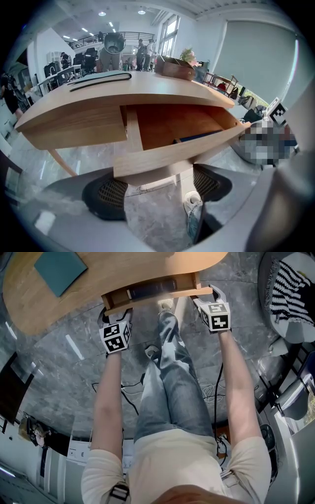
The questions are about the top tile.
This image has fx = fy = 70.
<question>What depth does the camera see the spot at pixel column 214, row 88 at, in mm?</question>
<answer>Looking through the camera, the spot at pixel column 214, row 88 is about 1368 millimetres away.</answer>
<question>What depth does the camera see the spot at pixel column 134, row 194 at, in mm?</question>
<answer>Looking through the camera, the spot at pixel column 134, row 194 is about 298 millimetres away.</answer>
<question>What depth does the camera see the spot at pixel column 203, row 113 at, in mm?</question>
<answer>Looking through the camera, the spot at pixel column 203, row 113 is about 286 millimetres away.</answer>
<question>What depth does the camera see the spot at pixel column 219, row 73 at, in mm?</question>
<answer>Looking through the camera, the spot at pixel column 219, row 73 is about 1282 millimetres away.</answer>
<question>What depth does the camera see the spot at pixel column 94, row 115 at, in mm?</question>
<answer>Looking through the camera, the spot at pixel column 94, row 115 is about 110 millimetres away.</answer>
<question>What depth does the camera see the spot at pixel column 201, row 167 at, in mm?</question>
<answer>Looking through the camera, the spot at pixel column 201, row 167 is about 68 millimetres away.</answer>
